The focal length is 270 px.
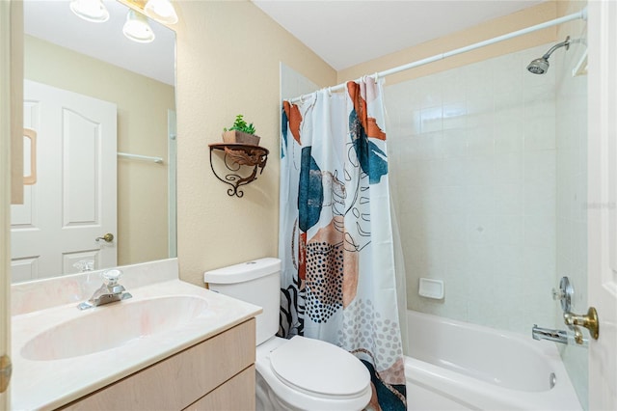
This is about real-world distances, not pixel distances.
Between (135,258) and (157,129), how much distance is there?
553 mm

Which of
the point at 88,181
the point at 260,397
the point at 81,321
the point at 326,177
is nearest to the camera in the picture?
the point at 81,321

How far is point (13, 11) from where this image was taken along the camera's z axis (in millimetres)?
460

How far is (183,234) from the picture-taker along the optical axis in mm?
1271

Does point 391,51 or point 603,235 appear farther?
point 391,51

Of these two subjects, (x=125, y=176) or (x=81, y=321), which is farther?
(x=125, y=176)

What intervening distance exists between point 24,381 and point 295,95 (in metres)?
1.84

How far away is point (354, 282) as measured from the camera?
1.49 metres

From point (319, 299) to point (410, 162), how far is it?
1.21 m

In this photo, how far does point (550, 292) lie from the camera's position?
1614 millimetres

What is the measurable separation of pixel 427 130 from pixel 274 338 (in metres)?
1.71

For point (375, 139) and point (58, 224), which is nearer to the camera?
point (58, 224)

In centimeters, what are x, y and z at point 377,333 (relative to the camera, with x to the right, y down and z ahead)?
(35, 65, 139)

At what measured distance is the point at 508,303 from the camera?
5.64 ft

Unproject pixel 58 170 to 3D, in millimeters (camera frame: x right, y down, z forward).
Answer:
(-849, -119, 933)

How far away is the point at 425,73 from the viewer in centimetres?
199

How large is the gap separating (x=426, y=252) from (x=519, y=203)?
64 centimetres

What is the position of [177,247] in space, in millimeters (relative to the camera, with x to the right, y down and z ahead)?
(-592, 190, 1245)

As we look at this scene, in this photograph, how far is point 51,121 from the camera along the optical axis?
2.99 feet

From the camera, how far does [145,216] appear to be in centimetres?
117

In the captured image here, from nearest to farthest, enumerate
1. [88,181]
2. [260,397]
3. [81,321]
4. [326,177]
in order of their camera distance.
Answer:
[81,321] → [88,181] → [260,397] → [326,177]

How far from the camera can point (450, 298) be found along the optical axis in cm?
190

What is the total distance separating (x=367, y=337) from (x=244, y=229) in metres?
0.90
